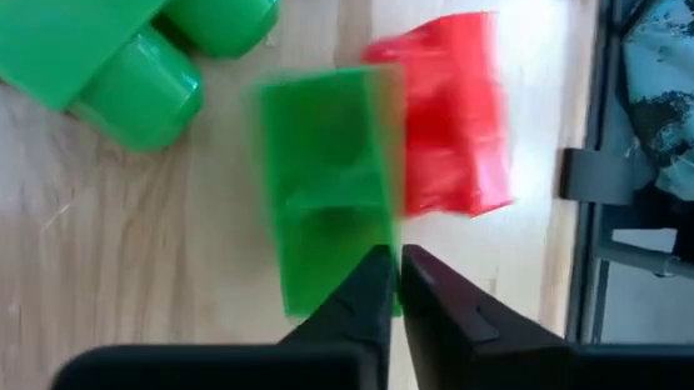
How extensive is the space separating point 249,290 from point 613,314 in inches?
8.12

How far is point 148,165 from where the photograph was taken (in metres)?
0.115

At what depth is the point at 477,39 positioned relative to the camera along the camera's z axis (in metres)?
0.124

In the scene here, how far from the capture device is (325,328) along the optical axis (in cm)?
6.3

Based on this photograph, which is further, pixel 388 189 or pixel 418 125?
pixel 418 125

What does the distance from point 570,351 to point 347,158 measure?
0.254 feet

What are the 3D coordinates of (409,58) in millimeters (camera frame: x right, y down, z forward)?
(19, -42, 122)

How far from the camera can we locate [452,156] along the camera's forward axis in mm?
126

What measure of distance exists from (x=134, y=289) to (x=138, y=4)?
7.5cm

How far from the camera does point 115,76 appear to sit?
0.281 feet

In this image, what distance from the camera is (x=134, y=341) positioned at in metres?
0.117

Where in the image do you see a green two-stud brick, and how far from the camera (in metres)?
(124, 40), 0.083 metres

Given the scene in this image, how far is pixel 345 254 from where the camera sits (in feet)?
0.355

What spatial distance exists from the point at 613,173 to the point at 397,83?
0.148m

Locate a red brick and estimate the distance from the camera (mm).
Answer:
[442,114], 128 mm

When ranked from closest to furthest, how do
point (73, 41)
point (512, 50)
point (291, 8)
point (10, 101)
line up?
point (73, 41), point (10, 101), point (291, 8), point (512, 50)

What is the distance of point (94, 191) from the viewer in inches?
4.31

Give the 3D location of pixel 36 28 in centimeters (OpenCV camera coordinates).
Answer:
(-5.7, -3.1, 7.6)

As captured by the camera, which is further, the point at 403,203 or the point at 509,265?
the point at 509,265

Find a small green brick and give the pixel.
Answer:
[329, 179]
